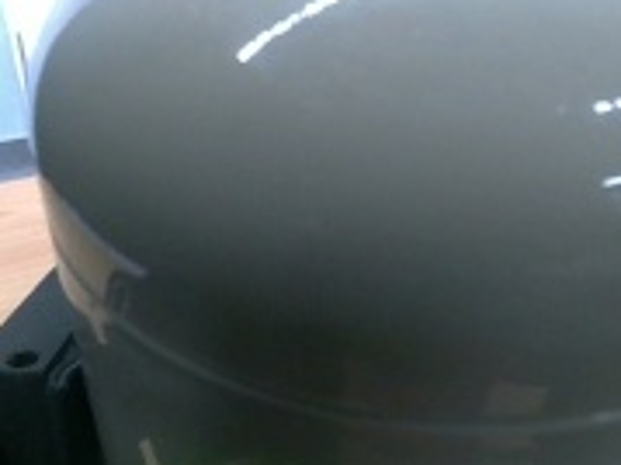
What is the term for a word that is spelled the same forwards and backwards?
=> Such a word is called a palindrome.
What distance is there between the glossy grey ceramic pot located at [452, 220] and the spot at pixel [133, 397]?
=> approx. 1.2 in
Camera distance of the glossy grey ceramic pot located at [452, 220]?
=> approx. 1.8 in
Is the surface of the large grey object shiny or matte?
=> Shiny.
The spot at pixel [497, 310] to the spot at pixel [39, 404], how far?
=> approx. 1.9 in
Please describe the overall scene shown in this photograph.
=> A large, rounded object fills most of the frame, and its smooth surface carries several bright reflections. A black part is visible at the lower left, with a wood-coloured surface and a pale blue area behind it along the left edge. The image is somewhat blurry.
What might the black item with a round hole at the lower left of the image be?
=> Probably part of the gripper.
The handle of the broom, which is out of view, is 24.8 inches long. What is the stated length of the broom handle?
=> 24.8 inches.
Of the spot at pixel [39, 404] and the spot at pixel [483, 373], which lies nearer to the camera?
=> the spot at pixel [483, 373]
